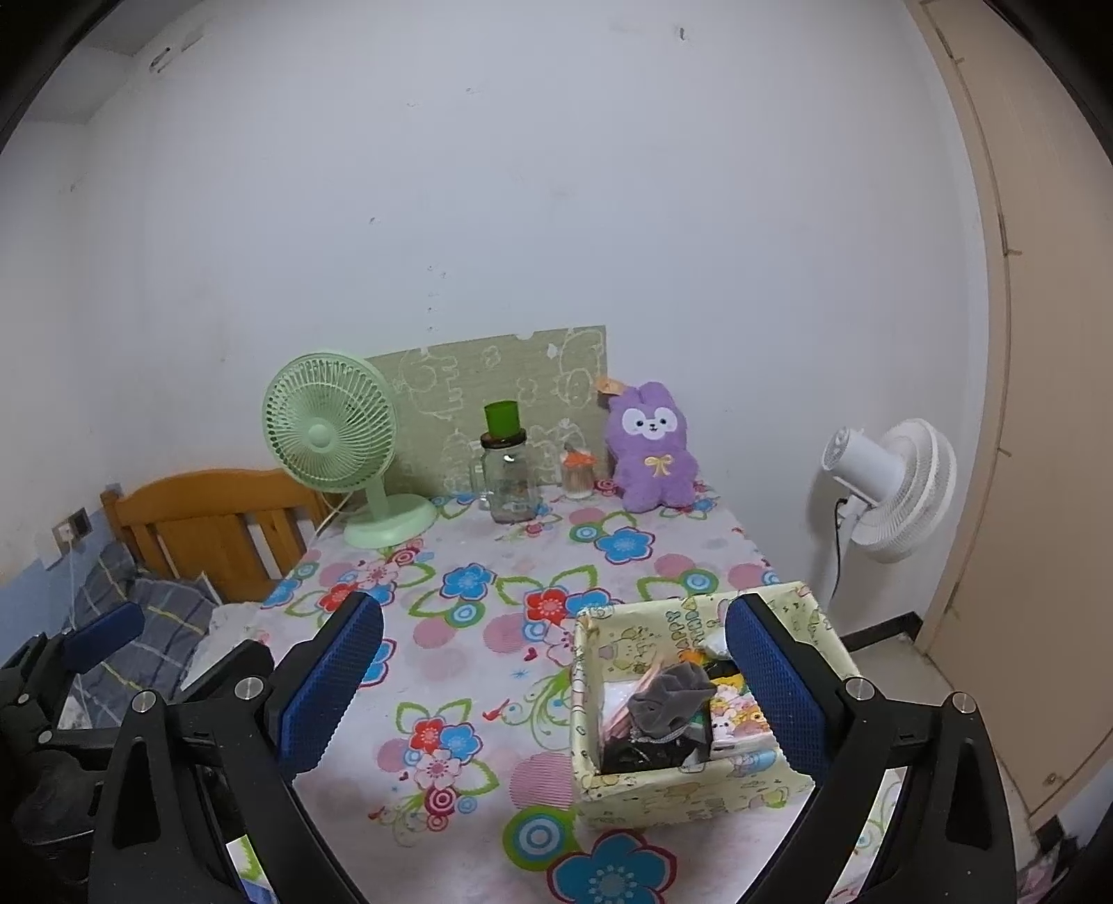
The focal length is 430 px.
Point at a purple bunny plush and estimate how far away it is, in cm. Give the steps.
Position in the image: (647, 431)
Edges: (614, 454), (686, 440)
Span in pixels = √((686 − 614)² + (454 − 440)²) = 73 px
Real span ≈ 12.0 cm
Depth = focal length × real span ÷ span in pixels = 430 × 12.0 ÷ 73 = 70.7 cm
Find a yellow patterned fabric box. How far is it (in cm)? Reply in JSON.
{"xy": [620, 642], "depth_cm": 32.9}
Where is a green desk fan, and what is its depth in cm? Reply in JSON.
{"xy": [330, 425], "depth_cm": 52.2}
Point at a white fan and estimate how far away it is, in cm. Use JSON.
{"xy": [898, 481], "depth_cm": 59.1}
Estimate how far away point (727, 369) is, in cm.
72.7
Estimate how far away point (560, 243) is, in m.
0.645
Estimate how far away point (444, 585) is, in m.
0.537
